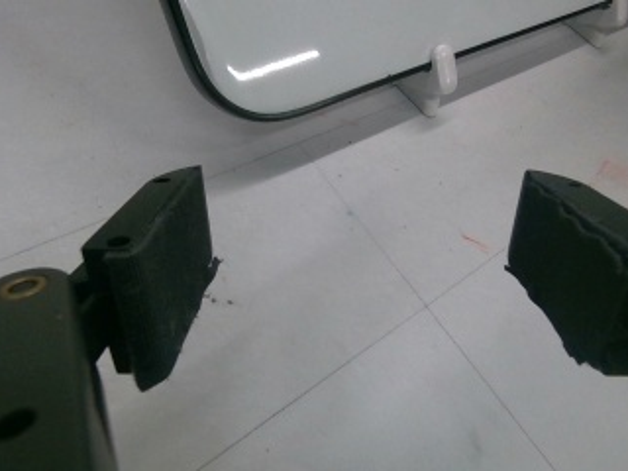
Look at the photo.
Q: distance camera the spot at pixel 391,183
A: 7.6in
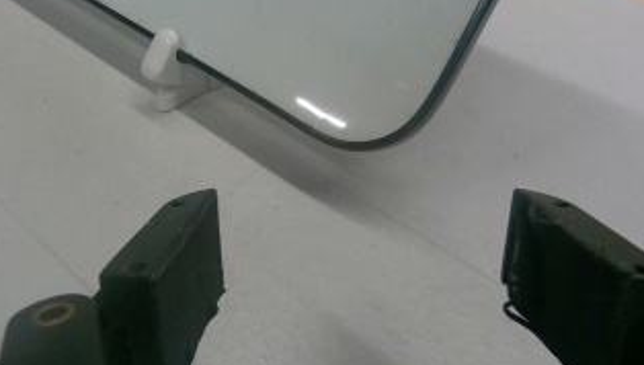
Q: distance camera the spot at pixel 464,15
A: 5.7in
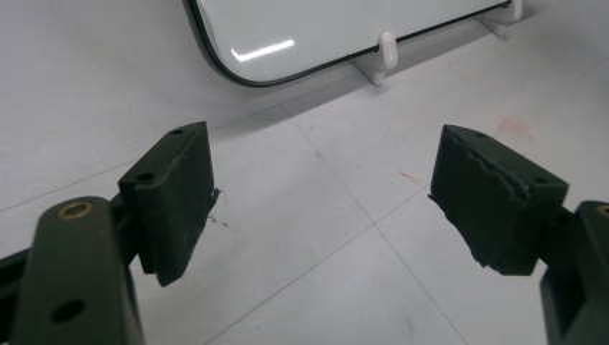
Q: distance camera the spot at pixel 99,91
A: 6.7in
